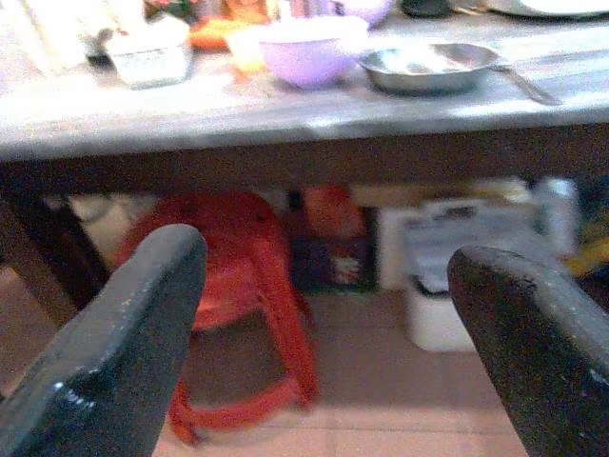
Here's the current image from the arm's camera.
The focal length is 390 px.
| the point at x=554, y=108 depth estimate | 35.6 centimeters. |
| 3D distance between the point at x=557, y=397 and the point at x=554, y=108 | 37.3 centimeters. |
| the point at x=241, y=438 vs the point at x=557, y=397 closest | The point at x=557, y=397. |
